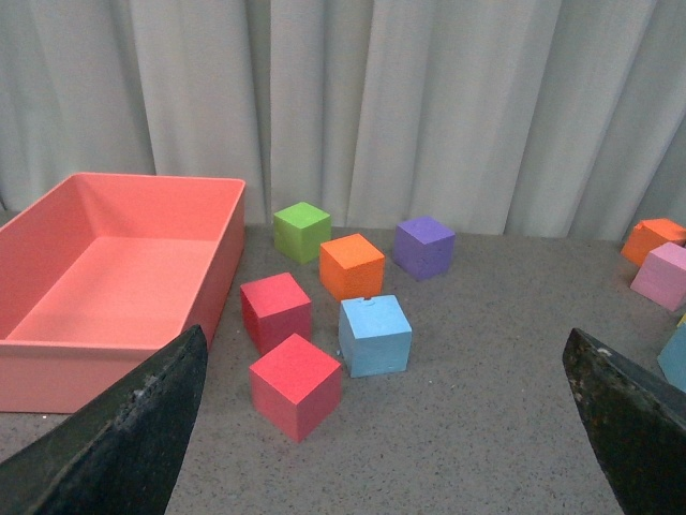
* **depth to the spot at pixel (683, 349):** 469 millimeters.
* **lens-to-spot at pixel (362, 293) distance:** 557 millimeters.
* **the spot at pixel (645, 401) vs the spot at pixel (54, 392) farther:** The spot at pixel (54, 392).
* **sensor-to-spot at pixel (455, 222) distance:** 722 millimeters.
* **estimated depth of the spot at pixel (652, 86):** 619 millimeters.
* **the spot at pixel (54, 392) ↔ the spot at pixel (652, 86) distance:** 835 millimeters.
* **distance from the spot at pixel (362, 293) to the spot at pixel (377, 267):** 40 millimeters.
